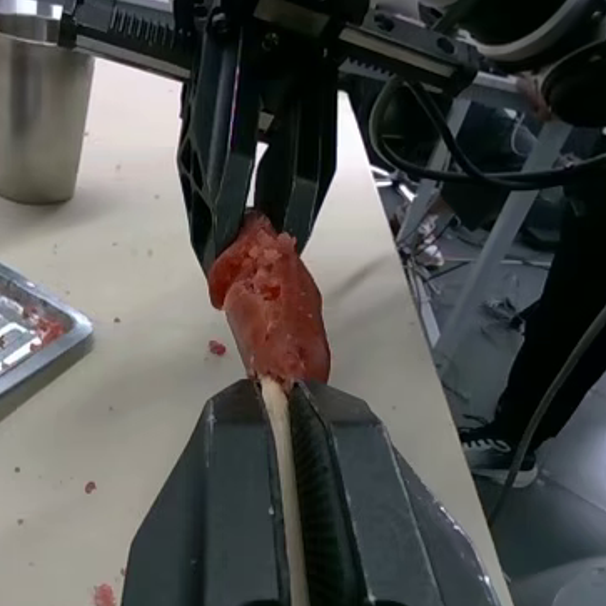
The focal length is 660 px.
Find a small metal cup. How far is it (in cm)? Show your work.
Pixel: (32, 109)
Opposite edges: (34, 17), (34, 204)
Apparent span = 204 - 17 = 187 px
Physical span: about 10.0 cm
Distance = focal length * physical span / apparent span = 660 * 10.0 / 187 = 35.3 cm
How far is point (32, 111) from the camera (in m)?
0.343
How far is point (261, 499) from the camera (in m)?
0.067
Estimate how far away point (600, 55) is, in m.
0.276
